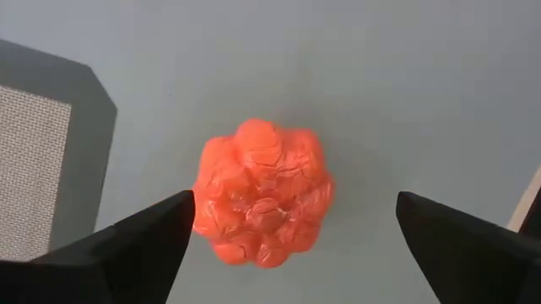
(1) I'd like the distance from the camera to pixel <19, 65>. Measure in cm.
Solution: About 14.2 centimeters from the camera.
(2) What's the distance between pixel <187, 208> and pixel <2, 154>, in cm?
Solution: About 12.7 centimeters apart.
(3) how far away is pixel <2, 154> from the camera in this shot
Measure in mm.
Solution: Roughly 148 millimeters.
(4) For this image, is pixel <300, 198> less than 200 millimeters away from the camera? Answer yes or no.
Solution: yes
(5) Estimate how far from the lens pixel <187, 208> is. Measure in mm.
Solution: About 98 millimeters.
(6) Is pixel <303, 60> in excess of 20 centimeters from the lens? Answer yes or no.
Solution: no
